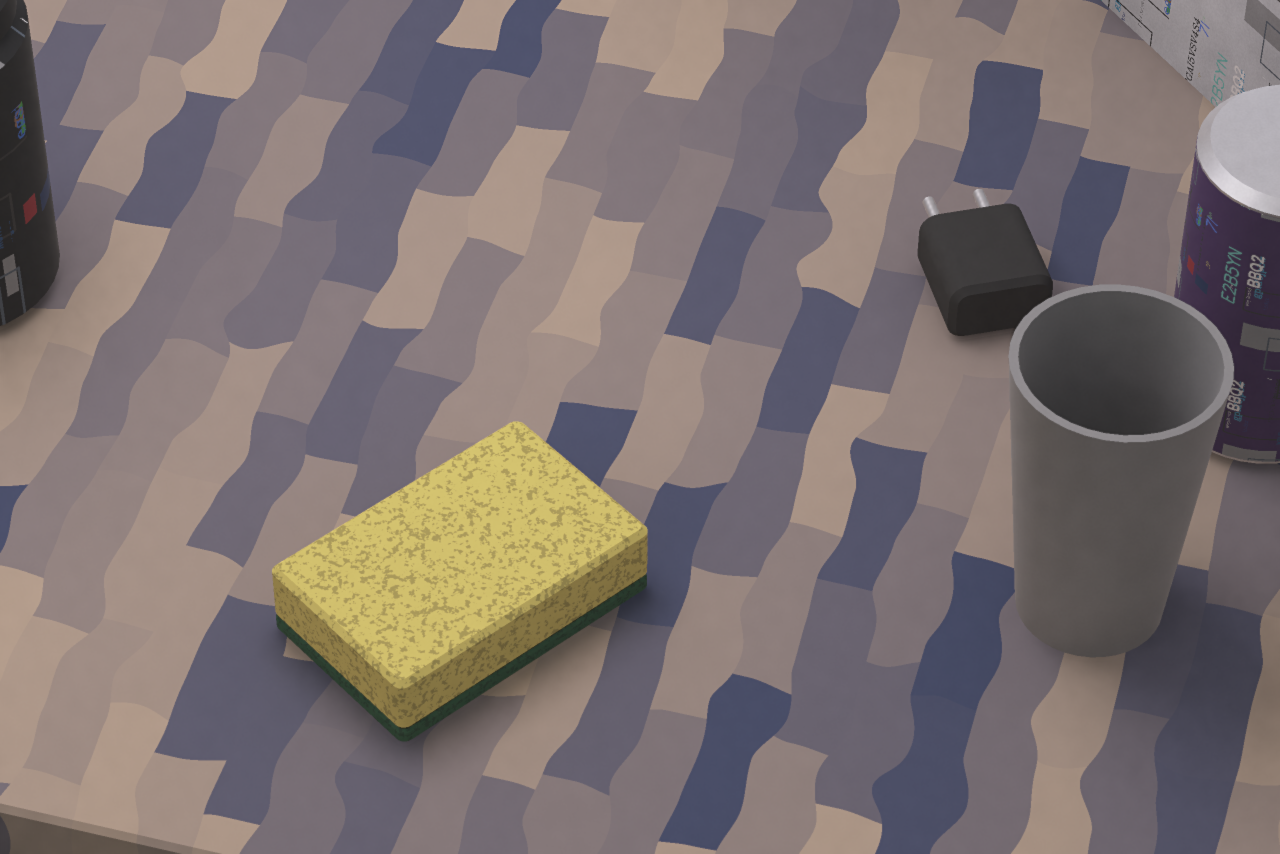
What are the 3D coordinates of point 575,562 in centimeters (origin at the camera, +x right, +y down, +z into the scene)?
(-2.1, 4.4, 128.0)

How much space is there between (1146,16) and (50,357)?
0.44 meters

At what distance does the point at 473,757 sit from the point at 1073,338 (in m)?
0.23

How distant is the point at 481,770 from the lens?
125.6 cm

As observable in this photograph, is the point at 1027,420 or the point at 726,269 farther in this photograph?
the point at 726,269

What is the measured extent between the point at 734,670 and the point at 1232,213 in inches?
8.68

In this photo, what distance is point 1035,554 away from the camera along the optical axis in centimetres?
126.6

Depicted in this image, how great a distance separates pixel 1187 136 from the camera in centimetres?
147.3

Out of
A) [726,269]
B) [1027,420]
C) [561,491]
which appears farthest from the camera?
[726,269]

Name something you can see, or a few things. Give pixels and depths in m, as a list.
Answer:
- sponge (460, 579): 1.274 m
- plug (982, 266): 1.386 m

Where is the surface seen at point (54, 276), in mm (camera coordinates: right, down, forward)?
(-210, -54, 1404)

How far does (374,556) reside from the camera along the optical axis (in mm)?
1281

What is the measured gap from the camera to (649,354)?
4.558 feet

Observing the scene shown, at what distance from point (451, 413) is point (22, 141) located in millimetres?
175

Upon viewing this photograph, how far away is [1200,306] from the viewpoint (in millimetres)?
1316

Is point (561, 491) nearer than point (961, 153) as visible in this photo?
Yes

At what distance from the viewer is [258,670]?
50.58 inches

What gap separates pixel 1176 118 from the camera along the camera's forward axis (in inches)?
58.27
